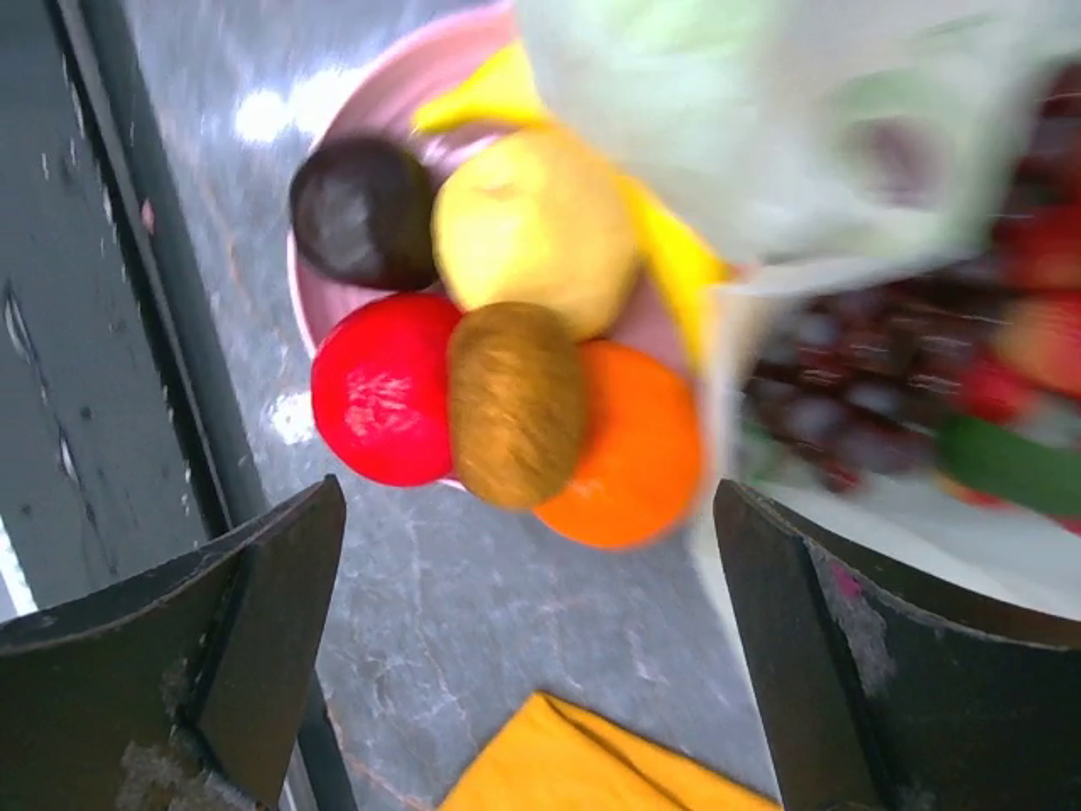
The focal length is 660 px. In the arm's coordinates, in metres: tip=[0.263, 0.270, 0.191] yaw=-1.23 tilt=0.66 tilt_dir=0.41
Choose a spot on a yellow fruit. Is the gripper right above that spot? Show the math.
Yellow fruit: at (531, 220)
Where the gripper would land: (539, 442)
Error right in the image: about -0.004 m
Error up in the image: about 0.067 m
Image right, in the arm's axes = (cos(yaw), sin(yaw)) = (cos(-1.23), sin(-1.23)) = (0.334, -0.942)
Image up, in the arm's axes = (-sin(yaw), cos(yaw)) = (0.942, 0.334)
Move = error right * image right + error up * image up = -0.004 * (0.334, -0.942) + 0.067 * (0.942, 0.334) = (0.062, 0.026) m
New position = tip + move = (0.263, 0.270) + (0.062, 0.026) = (0.325, 0.296) m
Distance to move = sqrt(0.062^2 + 0.026^2) = 0.067 m
Lined up (within 0.02 m)? 0.067 >= 0.02, so no
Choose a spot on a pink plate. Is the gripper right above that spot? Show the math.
Pink plate: at (426, 63)
Where the gripper would land: (539, 442)
Error right in the image: about -0.049 m
Error up in the image: about 0.132 m
Image right, in the arm's axes = (cos(yaw), sin(yaw)) = (cos(-1.23), sin(-1.23)) = (0.334, -0.942)
Image up, in the arm's axes = (-sin(yaw), cos(yaw)) = (0.942, 0.334)
Move = error right * image right + error up * image up = -0.049 * (0.334, -0.942) + 0.132 * (0.942, 0.334) = (0.108, 0.090) m
New position = tip + move = (0.263, 0.270) + (0.108, 0.090) = (0.371, 0.360) m
Distance to move = sqrt(0.108^2 + 0.090^2) = 0.141 m
Lined up (within 0.02 m)? 0.141 >= 0.02, so no
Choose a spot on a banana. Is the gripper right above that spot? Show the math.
Banana: at (497, 93)
Where the gripper would land: (539, 442)
Error right in the image: about -0.020 m
Error up in the image: about 0.117 m
Image right, in the arm's axes = (cos(yaw), sin(yaw)) = (cos(-1.23), sin(-1.23)) = (0.334, -0.942)
Image up, in the arm's axes = (-sin(yaw), cos(yaw)) = (0.942, 0.334)
Move = error right * image right + error up * image up = -0.020 * (0.334, -0.942) + 0.117 * (0.942, 0.334) = (0.104, 0.058) m
New position = tip + move = (0.263, 0.270) + (0.104, 0.058) = (0.367, 0.328) m
Distance to move = sqrt(0.104^2 + 0.058^2) = 0.119 m
Lined up (within 0.02 m)? 0.119 >= 0.02, so no
